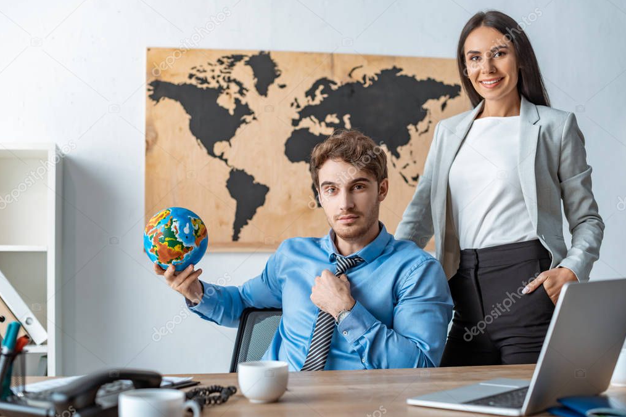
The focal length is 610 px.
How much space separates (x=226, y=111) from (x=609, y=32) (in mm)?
2155

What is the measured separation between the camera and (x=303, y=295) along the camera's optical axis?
5.72ft

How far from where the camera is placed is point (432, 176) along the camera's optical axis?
2.15 meters

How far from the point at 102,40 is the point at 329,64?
1.12 metres

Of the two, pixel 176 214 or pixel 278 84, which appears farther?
pixel 278 84

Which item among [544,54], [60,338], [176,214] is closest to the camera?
[176,214]

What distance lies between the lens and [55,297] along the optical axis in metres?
2.67

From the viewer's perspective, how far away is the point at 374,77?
3136 mm

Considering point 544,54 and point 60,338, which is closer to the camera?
point 60,338

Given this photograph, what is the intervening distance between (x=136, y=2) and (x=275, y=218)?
4.13ft

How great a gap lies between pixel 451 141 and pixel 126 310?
5.84 feet

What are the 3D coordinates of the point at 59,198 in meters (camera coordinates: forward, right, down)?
(2.84, -1.19, -0.05)

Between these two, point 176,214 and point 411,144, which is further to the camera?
point 411,144

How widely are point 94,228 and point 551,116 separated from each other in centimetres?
210

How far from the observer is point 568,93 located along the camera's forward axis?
3322 mm

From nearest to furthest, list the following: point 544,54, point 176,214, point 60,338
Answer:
point 176,214, point 60,338, point 544,54

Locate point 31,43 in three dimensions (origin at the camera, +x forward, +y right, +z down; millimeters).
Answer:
(2908, -1352, -793)

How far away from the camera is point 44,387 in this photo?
1137 millimetres

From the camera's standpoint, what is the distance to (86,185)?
2922 mm

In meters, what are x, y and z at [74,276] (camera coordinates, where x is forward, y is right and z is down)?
(2.89, -1.14, 0.32)

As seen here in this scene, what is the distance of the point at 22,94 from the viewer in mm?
2899

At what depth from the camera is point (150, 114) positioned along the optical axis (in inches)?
116

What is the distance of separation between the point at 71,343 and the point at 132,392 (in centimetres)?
217
